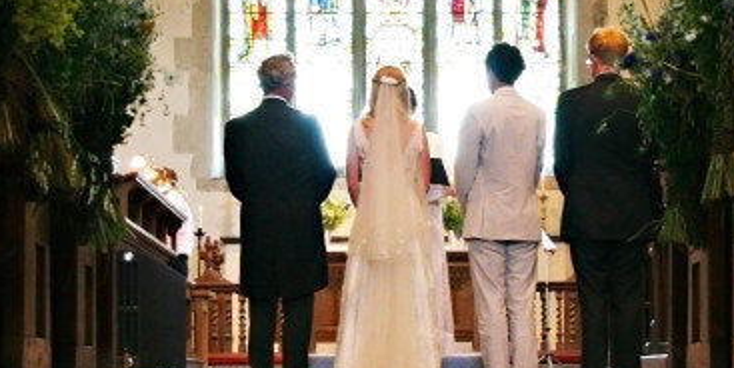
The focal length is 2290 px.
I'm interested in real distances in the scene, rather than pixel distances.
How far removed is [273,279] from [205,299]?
640 centimetres

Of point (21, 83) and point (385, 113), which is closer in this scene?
point (21, 83)

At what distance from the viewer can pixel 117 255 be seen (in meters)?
9.89

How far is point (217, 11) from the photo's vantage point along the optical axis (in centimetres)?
1942

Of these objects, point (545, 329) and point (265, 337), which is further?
point (545, 329)

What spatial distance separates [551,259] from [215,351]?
3.36 meters

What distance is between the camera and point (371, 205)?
895cm

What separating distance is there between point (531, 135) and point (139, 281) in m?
3.05

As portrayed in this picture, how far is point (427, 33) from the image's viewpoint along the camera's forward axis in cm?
1964

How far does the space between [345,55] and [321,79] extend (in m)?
0.29

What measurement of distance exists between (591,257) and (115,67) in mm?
1832

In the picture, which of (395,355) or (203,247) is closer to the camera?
(395,355)

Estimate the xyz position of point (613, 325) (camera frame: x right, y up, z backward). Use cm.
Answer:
(89, -51, -826)

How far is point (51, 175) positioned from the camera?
7.01 metres

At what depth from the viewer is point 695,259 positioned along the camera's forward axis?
325 inches

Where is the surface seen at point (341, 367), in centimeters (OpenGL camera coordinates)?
(-10, -70, -873)

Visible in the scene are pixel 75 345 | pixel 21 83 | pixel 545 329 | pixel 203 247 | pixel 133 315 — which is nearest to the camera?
pixel 21 83

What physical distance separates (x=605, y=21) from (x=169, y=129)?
375cm

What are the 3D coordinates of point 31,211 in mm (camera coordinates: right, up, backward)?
(-1062, -85, -7239)

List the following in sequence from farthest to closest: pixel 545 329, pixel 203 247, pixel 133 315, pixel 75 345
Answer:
pixel 203 247
pixel 545 329
pixel 133 315
pixel 75 345

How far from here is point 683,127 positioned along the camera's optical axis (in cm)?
794

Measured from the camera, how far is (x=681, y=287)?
8.75 meters

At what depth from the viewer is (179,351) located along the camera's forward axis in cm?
1212
